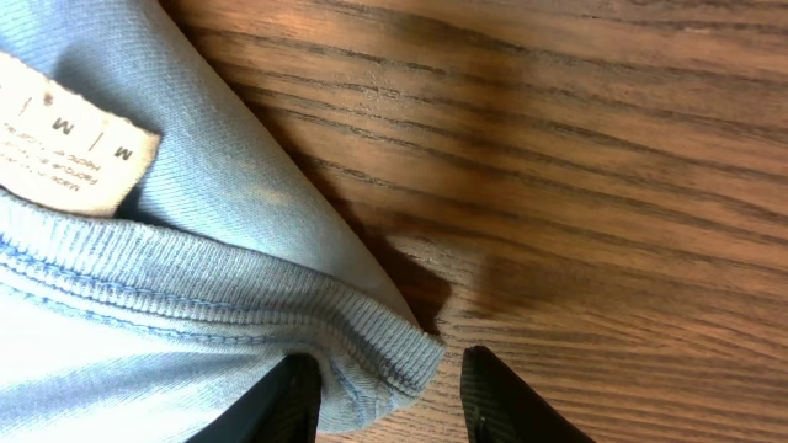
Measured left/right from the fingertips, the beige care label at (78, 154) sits 2.6 inches to the left.
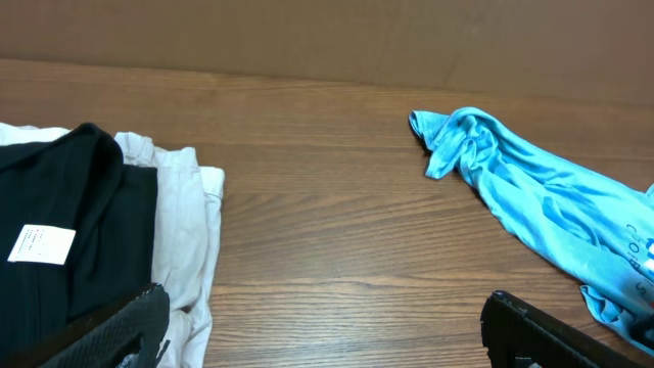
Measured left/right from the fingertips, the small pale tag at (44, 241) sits 8.0 inches to the left.
